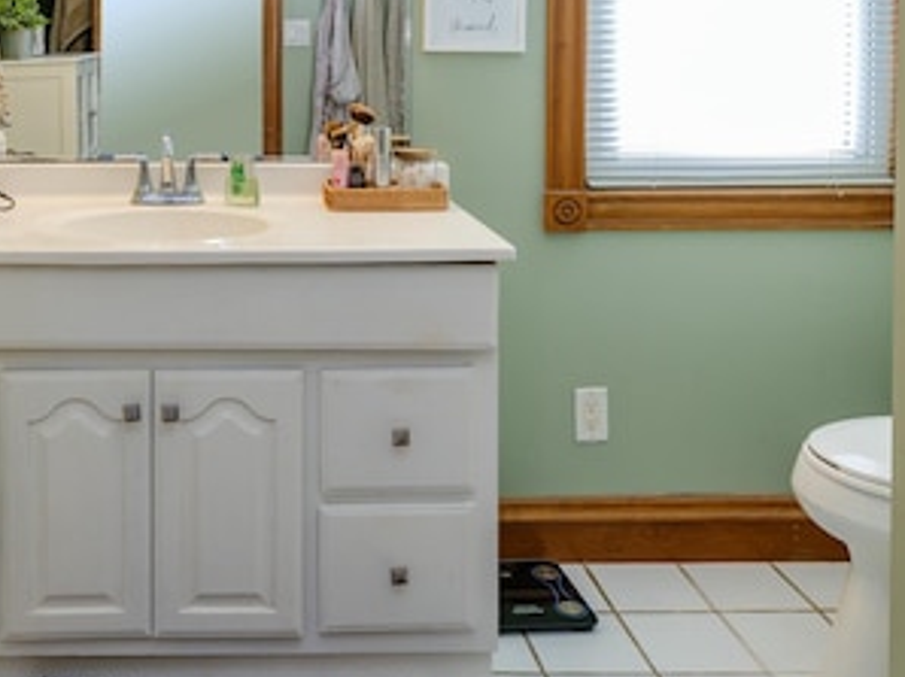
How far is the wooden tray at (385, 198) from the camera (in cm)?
313.9
